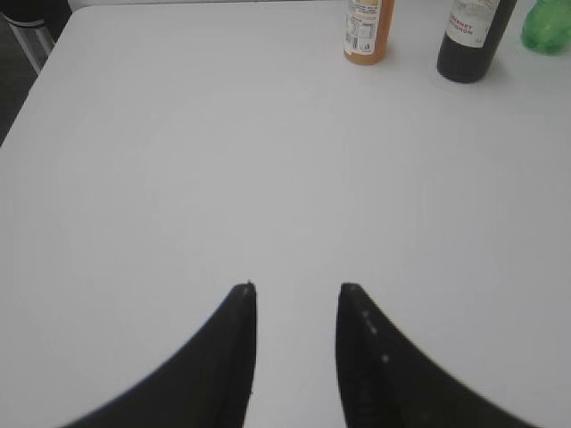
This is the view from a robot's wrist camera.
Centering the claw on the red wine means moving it 189 mm to the right and 87 mm up.
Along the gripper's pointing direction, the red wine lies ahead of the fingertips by 385 mm.
